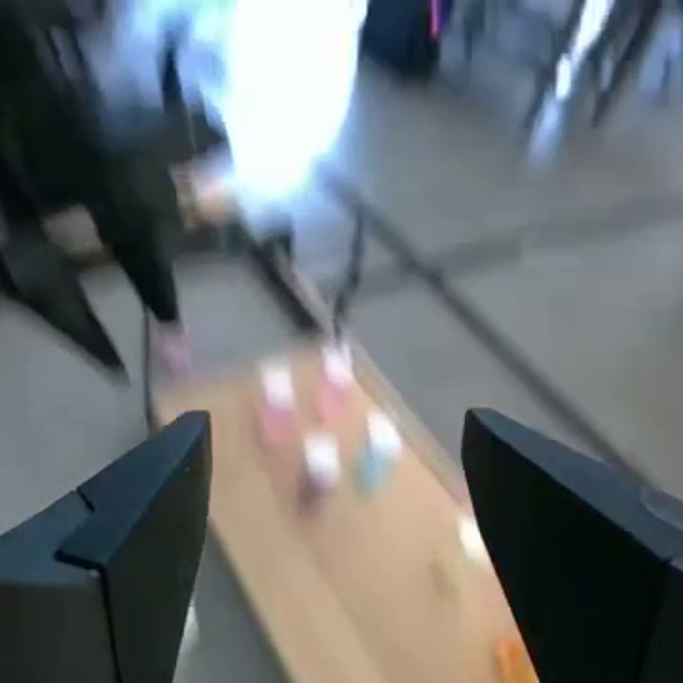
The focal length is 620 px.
### Give the straight-line distance between the bottle located at column 384, row 443 and the tool tip. Use centimetres. Round it. Leave out the unit.
38

### What's the end-effector-frame vertical offset between the gripper's line and the white cap located at column 329, row 477, in centimetres? Round it. Leave out the unit. Use signs: + is down.
20

### how much further forward from the jaw tips to the white cap located at column 329, row 477
Use centimetres. Round it. Leave out the unit.
29

